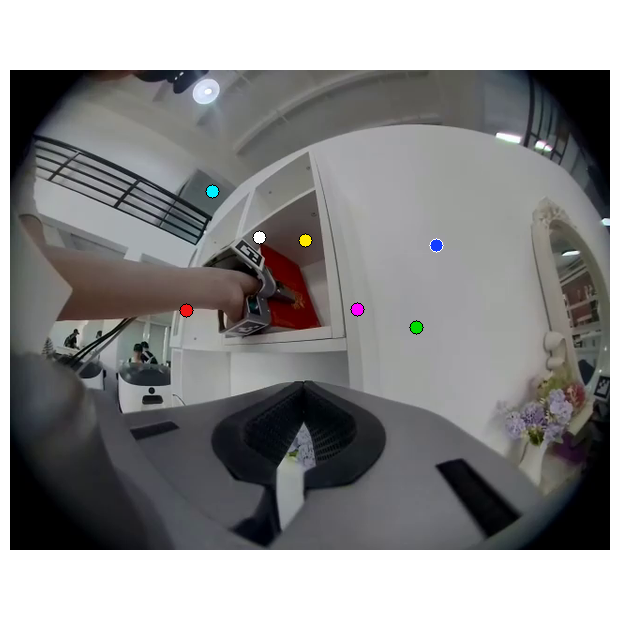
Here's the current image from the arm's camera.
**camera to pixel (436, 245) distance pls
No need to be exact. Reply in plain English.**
Seen from the camera, pixel (436, 245) lies at a depth of 0.31 meters.

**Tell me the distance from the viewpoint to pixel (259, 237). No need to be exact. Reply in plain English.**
From the look of it, pixel (259, 237) is 0.38 meters from the camera.

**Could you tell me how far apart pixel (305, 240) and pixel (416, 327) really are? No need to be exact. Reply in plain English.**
The Euclidean distance from pixel (305, 240) to pixel (416, 327) measures 0.39 meters.

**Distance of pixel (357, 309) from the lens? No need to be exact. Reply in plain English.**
Measured from the camera, pixel (357, 309) is 0.16 meters away.

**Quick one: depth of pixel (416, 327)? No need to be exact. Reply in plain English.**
The range from the camera to pixel (416, 327) is 0.30 meters.

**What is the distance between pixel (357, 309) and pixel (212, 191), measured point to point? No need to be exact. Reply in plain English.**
Measured point to point, pixel (357, 309) and pixel (212, 191) are 3.92 meters apart.

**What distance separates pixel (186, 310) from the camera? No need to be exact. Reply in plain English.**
Pixel (186, 310) appears at a camera distance of 0.54 meters.

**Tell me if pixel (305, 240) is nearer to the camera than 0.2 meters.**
nope

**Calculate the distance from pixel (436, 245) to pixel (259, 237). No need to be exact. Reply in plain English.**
A straight line from pixel (436, 245) to pixel (259, 237) would be 0.52 meters long.

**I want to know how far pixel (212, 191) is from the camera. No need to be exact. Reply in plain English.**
Measured from the camera, pixel (212, 191) is 2.17 meters away.

